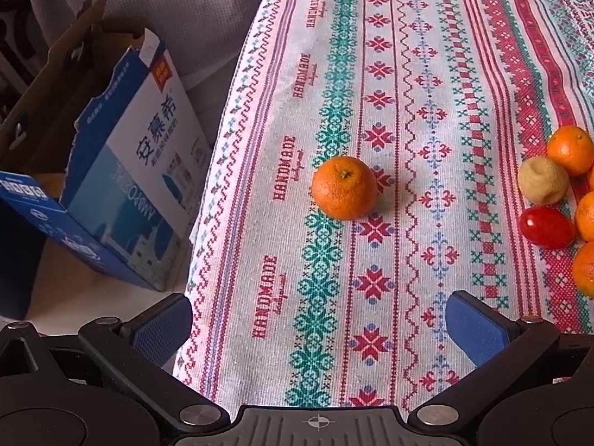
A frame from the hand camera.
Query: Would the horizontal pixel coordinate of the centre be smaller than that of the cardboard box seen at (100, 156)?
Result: no
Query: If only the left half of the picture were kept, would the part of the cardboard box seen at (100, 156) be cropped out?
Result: no
